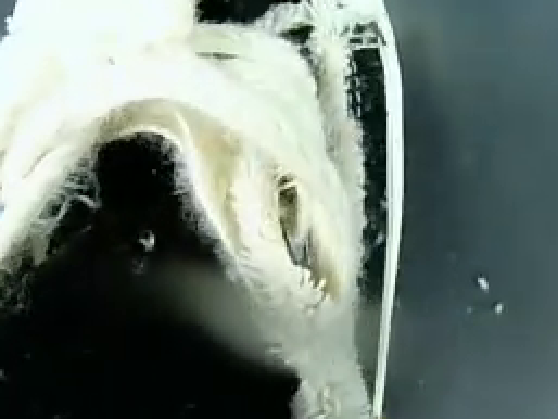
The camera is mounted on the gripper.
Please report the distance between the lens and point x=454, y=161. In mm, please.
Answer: Maybe 136 mm.
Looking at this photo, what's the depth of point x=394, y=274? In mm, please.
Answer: Estimated at 136 mm.
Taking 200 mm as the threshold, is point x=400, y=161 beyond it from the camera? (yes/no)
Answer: no
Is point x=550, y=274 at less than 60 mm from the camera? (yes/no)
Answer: no
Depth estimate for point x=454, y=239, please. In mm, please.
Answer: Looks like 138 mm.
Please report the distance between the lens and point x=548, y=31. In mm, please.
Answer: I'd estimate 136 mm.
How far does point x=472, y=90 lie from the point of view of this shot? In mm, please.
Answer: Depth: 135 mm.
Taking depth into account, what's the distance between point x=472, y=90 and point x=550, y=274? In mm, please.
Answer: My estimate is 71 mm.
